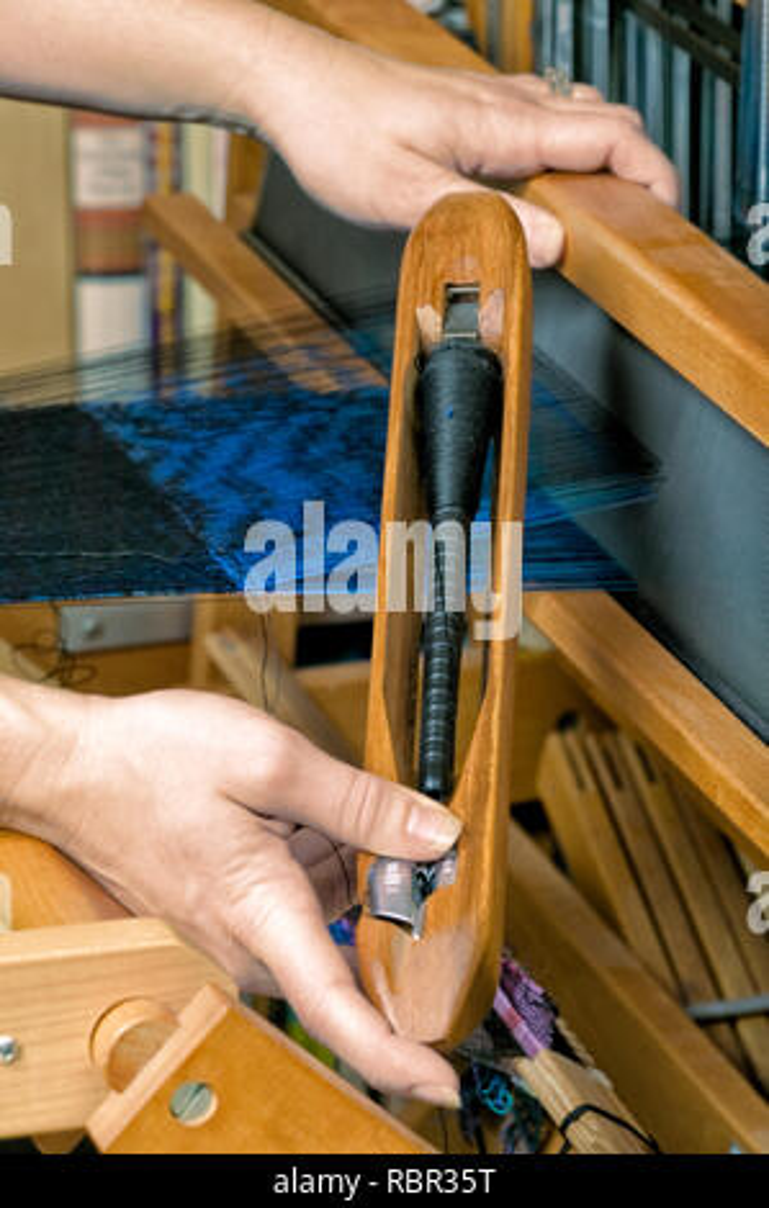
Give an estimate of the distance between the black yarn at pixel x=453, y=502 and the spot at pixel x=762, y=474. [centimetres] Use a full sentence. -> The distance from the black yarn at pixel x=453, y=502 to the spot at pixel x=762, y=474 is 11.3 cm.
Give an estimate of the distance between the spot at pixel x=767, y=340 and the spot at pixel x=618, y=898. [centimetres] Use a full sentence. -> The distance from the spot at pixel x=767, y=340 to the spot at pixel x=618, y=898 is 50.2 cm.
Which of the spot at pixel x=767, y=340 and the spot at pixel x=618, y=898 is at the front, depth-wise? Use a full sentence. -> Of the spot at pixel x=767, y=340 and the spot at pixel x=618, y=898, nearest the camera position is the spot at pixel x=767, y=340.
